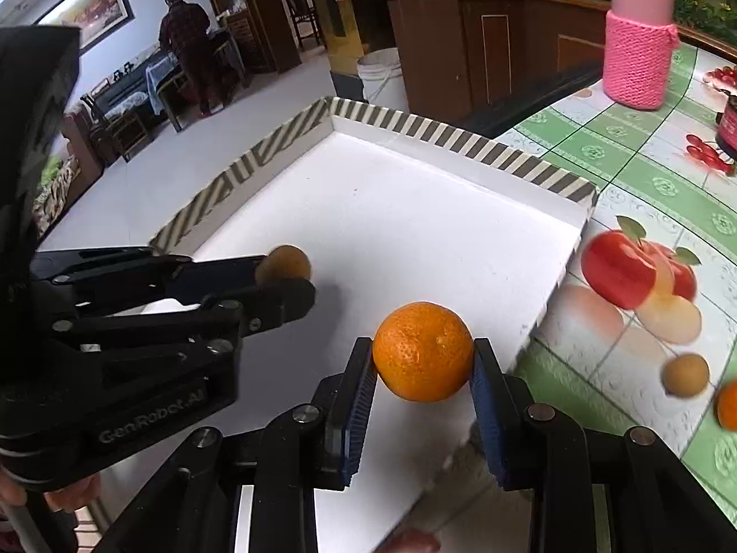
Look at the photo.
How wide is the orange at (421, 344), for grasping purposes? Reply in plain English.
Side to side, the width of the orange at (421, 344) is about 3.2 centimeters.
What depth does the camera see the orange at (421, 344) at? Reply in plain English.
The distance between the lens and the orange at (421, 344) is 10.2 centimeters.
